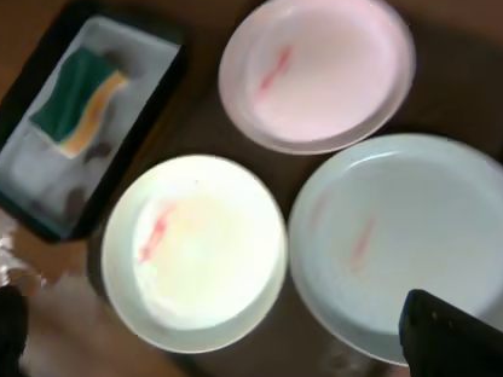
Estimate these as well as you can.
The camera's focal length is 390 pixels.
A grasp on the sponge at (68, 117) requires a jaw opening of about 2.6 inches.
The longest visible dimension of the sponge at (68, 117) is 4.6 inches.
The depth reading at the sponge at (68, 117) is 18.0 inches.
